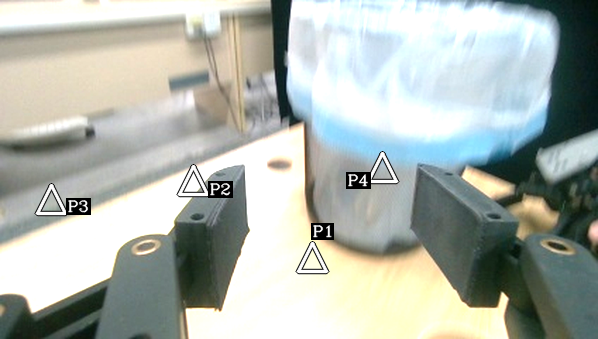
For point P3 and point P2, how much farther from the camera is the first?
Point P3 is farther by 0.819 metres.

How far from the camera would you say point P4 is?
Looks like 0.321 metres.

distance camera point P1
The depth is 0.385 metres.

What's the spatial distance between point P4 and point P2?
That's roughly 0.320 metres.

